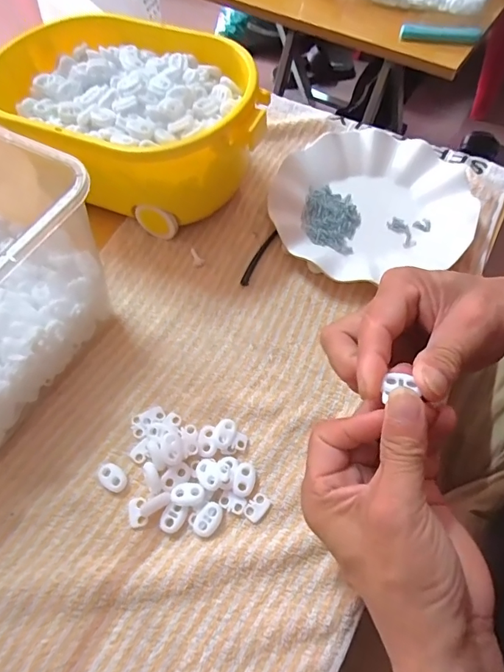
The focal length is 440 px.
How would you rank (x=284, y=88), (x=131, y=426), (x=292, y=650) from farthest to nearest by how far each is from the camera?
(x=284, y=88) > (x=131, y=426) > (x=292, y=650)

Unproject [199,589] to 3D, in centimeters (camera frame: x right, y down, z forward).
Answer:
(-3.3, 15.8, 27.5)

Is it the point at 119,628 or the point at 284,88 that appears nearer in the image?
the point at 119,628

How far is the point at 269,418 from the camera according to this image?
32.8cm

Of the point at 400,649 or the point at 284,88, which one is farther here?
the point at 284,88

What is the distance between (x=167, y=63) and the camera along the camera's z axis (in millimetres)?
399

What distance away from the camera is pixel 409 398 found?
21.7cm

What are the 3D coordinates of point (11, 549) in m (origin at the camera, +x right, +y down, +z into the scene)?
(-0.159, 0.141, 0.292)

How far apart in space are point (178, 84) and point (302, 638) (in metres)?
0.42

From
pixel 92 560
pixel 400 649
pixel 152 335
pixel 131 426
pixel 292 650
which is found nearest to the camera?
pixel 400 649

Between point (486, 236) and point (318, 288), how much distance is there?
172 mm

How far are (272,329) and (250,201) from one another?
15.1cm

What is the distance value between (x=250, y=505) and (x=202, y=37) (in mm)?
393

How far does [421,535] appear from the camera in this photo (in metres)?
0.20

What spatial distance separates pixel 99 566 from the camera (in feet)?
0.93

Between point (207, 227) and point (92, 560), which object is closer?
point (92, 560)

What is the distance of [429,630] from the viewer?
0.19 meters

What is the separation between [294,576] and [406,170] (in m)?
0.38

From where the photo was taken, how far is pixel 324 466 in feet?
0.79

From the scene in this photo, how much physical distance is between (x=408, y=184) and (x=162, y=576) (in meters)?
0.40

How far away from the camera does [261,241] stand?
0.41 m

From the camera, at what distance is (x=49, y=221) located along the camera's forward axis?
0.785 feet

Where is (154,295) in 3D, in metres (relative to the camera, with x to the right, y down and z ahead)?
(-0.085, -0.035, 0.384)
